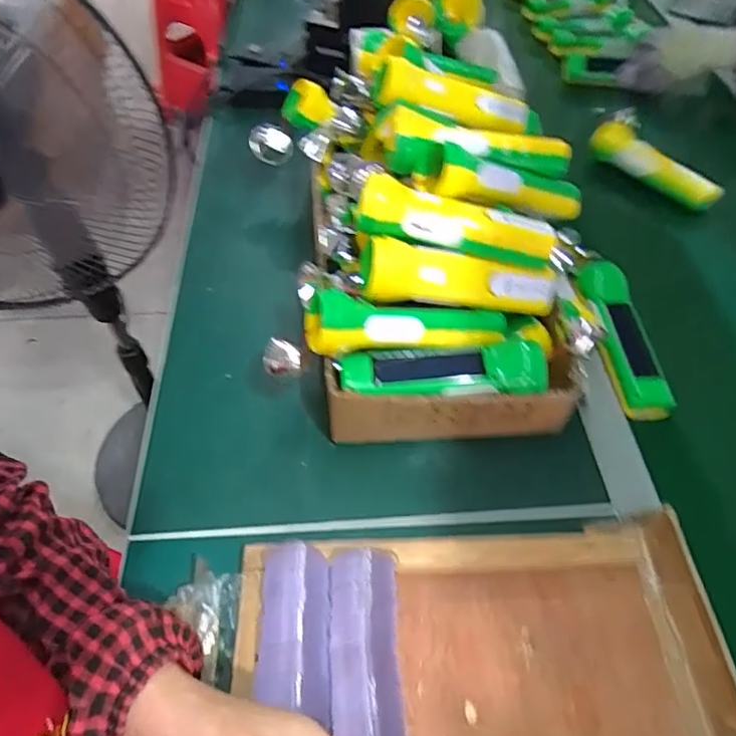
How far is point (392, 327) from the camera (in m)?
0.44
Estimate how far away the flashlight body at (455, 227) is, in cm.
49.0
